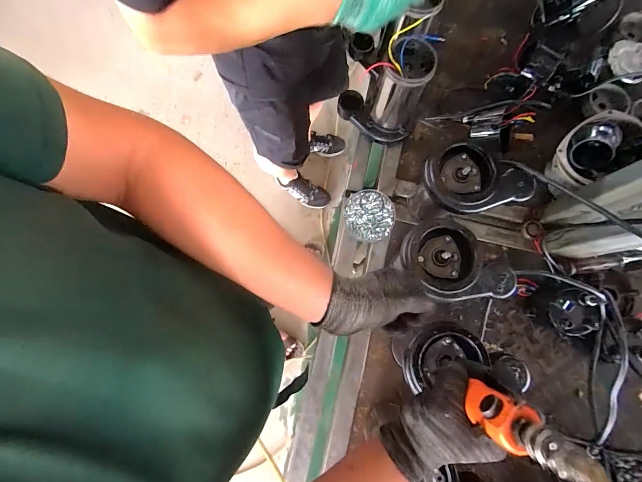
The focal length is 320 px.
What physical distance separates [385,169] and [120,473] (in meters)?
0.640

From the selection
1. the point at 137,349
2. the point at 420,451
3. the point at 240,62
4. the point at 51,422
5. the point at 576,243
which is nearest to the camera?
the point at 51,422

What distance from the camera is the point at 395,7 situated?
0.433 meters

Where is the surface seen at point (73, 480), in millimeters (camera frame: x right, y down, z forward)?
(-134, 130, 175)

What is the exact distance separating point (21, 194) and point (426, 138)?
70.2cm

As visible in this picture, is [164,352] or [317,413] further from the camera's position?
[317,413]

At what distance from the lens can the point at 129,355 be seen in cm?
22.0

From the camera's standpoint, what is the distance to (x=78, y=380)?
18.6 centimetres

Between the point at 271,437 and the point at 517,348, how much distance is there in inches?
40.88

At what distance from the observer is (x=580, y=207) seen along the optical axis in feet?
1.926

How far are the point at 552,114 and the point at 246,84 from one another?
686mm

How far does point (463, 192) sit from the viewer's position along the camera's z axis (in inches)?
20.61

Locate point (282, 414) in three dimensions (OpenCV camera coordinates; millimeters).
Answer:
(-157, 706, 1317)

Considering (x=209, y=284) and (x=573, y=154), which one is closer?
(x=209, y=284)

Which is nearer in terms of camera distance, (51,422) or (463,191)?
(51,422)

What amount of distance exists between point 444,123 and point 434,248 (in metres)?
0.348

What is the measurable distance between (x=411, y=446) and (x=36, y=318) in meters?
0.337

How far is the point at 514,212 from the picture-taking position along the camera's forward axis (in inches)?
26.80

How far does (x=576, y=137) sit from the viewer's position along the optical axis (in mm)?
604

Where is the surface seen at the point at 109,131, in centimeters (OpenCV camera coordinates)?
(-17.6, -9.1, 26.9)

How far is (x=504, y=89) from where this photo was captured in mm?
738

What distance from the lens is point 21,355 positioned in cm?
16.2

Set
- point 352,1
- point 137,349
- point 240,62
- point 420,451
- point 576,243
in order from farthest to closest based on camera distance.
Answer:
point 240,62
point 576,243
point 352,1
point 420,451
point 137,349
